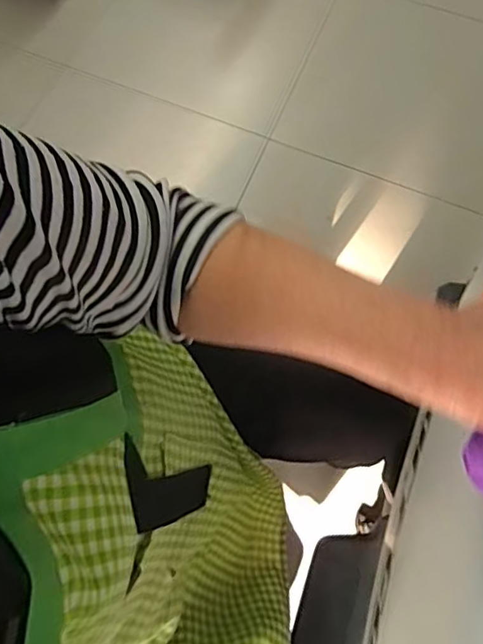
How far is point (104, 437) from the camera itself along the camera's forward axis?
1.018 ft

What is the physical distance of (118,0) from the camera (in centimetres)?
138.4

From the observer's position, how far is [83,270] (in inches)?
10.24

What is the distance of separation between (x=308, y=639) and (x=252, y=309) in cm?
52.7

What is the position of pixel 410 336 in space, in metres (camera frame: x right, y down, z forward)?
(0.096, 0.003, 0.282)

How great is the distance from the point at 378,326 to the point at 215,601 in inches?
17.96

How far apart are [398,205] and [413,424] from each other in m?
0.674

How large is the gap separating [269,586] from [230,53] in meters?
1.300

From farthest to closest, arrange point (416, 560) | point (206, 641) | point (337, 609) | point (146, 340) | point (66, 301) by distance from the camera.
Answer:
point (337, 609), point (206, 641), point (416, 560), point (146, 340), point (66, 301)

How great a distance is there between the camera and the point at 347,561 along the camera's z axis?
71.7cm

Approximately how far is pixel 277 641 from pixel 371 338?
0.471m

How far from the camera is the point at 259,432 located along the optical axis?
0.595m

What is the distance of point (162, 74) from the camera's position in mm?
1457

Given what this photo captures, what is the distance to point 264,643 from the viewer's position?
2.076 ft

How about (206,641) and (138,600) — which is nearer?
(138,600)

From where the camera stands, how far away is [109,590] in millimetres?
290

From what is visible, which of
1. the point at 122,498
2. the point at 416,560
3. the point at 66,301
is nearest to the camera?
the point at 66,301

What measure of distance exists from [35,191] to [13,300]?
1.91 inches

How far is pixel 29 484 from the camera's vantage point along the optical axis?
0.254 meters

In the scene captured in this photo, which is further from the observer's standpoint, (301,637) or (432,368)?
(301,637)

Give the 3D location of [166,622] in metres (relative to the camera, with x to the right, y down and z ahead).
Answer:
(-0.056, 0.232, 0.534)

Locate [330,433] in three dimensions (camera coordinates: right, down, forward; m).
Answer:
(0.106, 0.108, 0.611)
